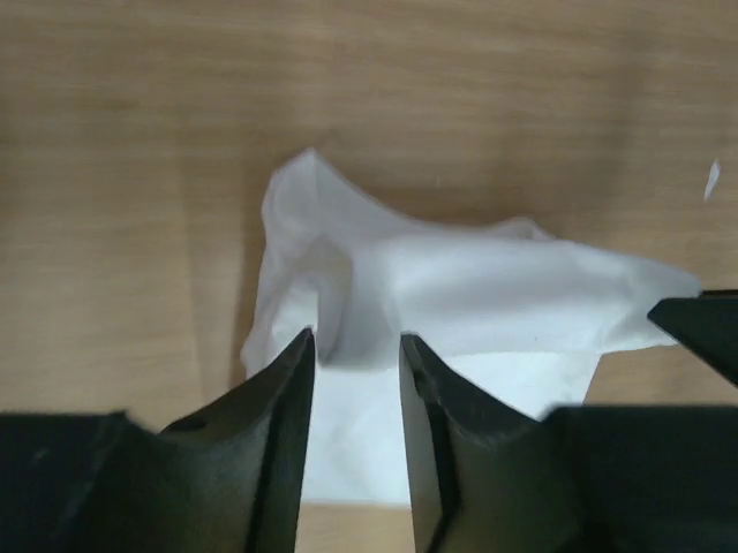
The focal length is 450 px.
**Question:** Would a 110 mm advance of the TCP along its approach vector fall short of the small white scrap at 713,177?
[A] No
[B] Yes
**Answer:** [B] Yes

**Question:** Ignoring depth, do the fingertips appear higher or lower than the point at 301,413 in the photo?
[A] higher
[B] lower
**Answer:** [A] higher

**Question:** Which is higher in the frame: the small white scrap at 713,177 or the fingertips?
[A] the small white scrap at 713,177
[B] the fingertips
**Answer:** [A] the small white scrap at 713,177

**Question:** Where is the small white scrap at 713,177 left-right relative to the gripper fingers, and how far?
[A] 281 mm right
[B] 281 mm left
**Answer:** [A] 281 mm right

